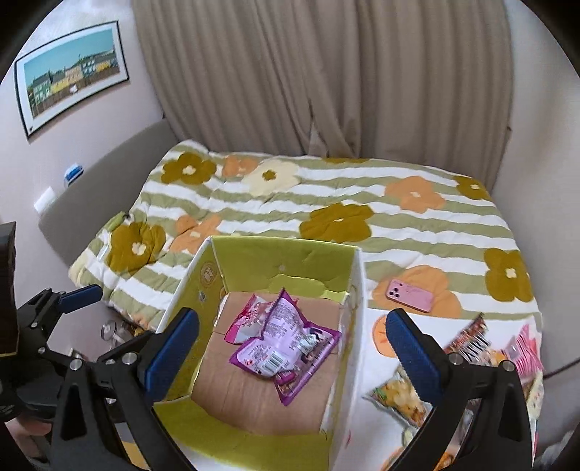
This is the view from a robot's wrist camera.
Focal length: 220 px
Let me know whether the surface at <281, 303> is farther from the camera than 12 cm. Yes
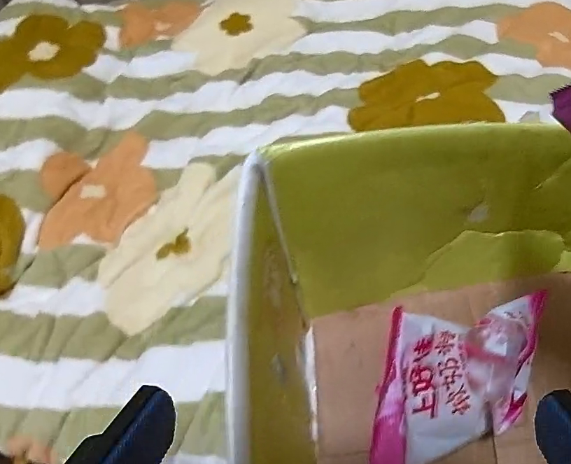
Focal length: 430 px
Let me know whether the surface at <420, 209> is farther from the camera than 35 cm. No
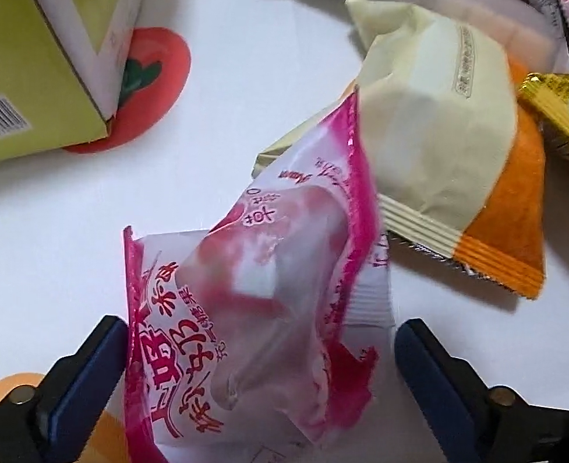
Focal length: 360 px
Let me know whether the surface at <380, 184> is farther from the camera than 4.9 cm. Yes
